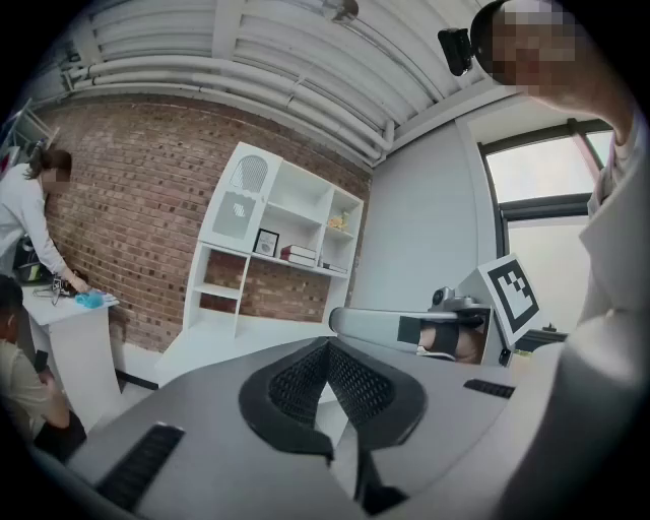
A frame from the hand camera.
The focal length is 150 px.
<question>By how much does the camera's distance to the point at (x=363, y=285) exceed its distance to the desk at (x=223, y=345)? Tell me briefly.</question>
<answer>Around 0.815 m deeper.</answer>
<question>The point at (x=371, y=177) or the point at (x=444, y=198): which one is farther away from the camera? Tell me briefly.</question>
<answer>That would be the point at (x=371, y=177).</answer>
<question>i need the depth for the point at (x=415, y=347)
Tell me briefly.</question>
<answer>The point at (x=415, y=347) sits about 0.095 m away.</answer>
